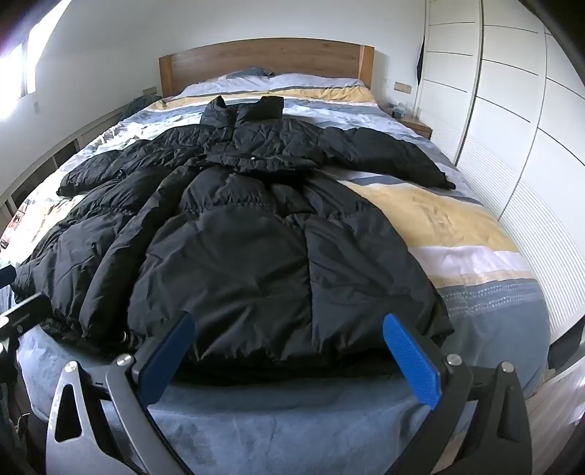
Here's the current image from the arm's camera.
Operator: How far is the spot at (364,285) from me, looking through this camera? No need to be exact.
Robot: 18 centimeters.
Operator: Give the depth of the spot at (451,101) relative to the camera. No need to be exact.
Robot: 106 centimeters.
Operator: Give the pixel coordinates of the striped bedspread. If it isn't there, say 'skip'.
Robot: (457,234)
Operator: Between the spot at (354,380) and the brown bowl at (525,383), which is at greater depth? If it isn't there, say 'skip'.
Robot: skip
